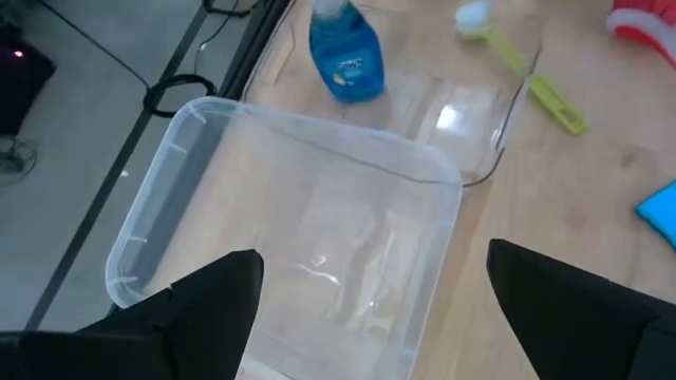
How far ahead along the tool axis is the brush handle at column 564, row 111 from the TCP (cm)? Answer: Estimated 27.7 cm.
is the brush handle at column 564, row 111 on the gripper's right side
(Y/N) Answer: Y
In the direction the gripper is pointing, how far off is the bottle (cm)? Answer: Approximately 28.3 cm.
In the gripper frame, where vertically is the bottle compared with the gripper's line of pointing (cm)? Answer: That's 7.1 cm up, gripper frame.
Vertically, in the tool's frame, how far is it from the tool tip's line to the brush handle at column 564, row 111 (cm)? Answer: It's 1.4 cm up.
